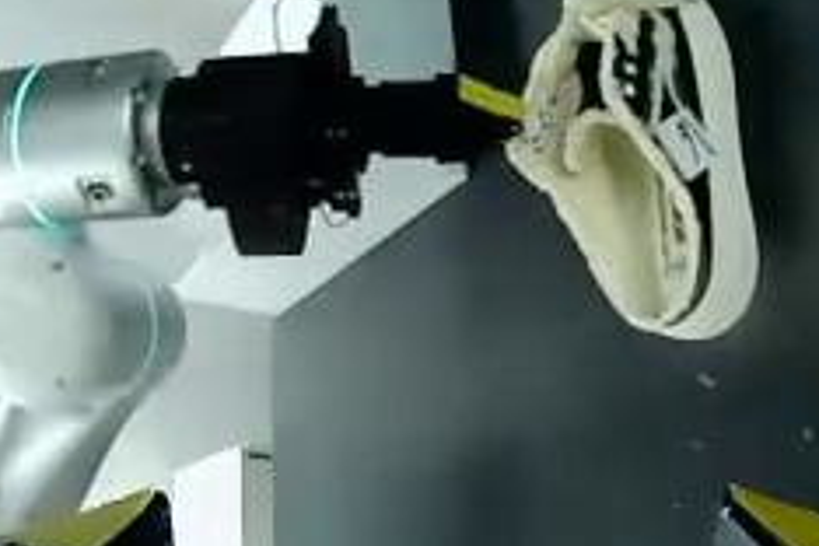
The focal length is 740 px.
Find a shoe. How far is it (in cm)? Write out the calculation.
Pixel: (628, 134)
Endpoints: (518, 168), (736, 137)
Size in pixels = √((736 - 518)² + (168 - 137)²) = 220 px
Physical size ≈ 12.2 cm
Distance = focal length × physical size / size in pixels = 740 × 12.2 / 220 = 41.0 cm
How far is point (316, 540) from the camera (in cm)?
70.9
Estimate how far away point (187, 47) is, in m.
1.87
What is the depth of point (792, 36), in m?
0.39
